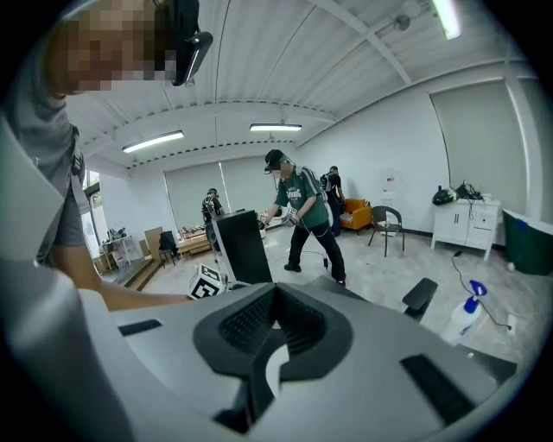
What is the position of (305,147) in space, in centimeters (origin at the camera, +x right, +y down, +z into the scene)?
(91.6, -242.0, 392.2)

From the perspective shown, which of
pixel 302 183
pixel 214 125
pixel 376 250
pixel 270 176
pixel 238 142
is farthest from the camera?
pixel 270 176

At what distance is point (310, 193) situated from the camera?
1.225 m

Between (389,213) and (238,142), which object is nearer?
(389,213)

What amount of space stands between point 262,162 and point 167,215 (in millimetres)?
3390

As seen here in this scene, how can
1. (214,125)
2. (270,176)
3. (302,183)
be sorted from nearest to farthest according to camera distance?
(302,183)
(214,125)
(270,176)

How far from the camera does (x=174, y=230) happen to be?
3.253 m

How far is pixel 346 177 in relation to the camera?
9.795 ft

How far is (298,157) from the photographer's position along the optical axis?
172.58 inches

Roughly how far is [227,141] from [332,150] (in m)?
2.843

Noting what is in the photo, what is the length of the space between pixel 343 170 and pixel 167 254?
5.230 m

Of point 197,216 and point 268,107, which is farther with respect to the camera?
point 197,216

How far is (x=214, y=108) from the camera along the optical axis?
5.184 ft

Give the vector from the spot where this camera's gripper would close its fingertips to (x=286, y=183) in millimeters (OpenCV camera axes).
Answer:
(100, -443, 1228)

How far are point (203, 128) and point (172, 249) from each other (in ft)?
9.400

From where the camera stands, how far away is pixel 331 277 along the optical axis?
1526mm

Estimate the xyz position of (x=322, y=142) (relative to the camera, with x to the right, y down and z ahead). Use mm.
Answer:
(1275, -2228, 3266)

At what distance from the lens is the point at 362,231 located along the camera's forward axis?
8.366 ft

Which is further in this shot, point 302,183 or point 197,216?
point 197,216

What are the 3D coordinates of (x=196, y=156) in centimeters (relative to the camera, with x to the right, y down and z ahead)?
(-234.2, -185.6, 321.3)

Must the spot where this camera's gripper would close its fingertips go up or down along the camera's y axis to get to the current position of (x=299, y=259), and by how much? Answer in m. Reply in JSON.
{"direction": "down", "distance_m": 0.486}

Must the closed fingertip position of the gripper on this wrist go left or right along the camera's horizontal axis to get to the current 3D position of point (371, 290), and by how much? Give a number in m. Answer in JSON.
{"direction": "right", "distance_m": 1.015}

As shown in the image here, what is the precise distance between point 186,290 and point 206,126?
309.7 centimetres

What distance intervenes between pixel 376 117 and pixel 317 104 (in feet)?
3.981

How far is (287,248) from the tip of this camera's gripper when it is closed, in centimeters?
259.9

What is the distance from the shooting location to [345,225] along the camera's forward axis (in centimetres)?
267.5

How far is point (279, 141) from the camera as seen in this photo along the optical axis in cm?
393.0
